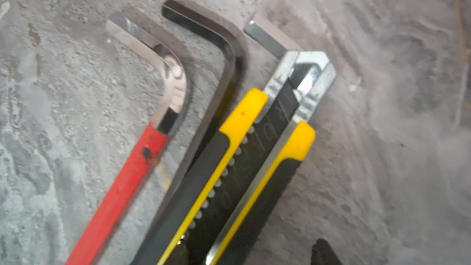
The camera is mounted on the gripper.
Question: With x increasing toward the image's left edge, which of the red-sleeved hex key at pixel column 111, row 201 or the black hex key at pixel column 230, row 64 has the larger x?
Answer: The red-sleeved hex key

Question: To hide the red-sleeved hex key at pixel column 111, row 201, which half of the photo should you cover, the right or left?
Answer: Left

